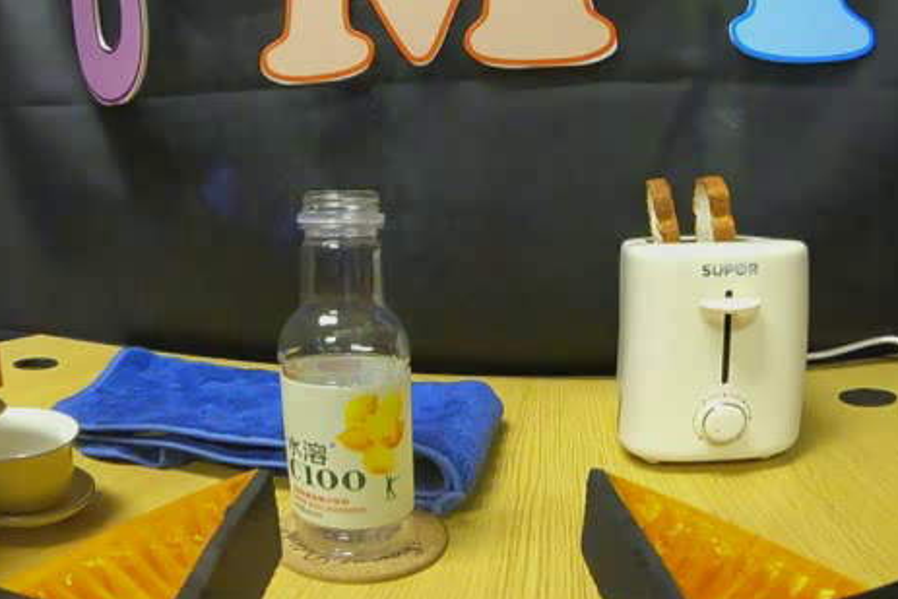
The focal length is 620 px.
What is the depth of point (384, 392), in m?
0.269
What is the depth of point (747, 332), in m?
0.352
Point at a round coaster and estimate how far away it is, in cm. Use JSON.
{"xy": [421, 545], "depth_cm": 27.8}
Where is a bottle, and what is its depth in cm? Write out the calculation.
Pixel: (344, 342)
Opposite edges: (282, 376), (408, 371)
Apparent span = sqrt((408 - 282)^2 + (376 - 371)^2) = 126 px
Real span: about 5.8 cm
Depth = focal length * real span / apparent span = 620 * 5.8 / 126 = 28.5 cm
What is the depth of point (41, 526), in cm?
25.2
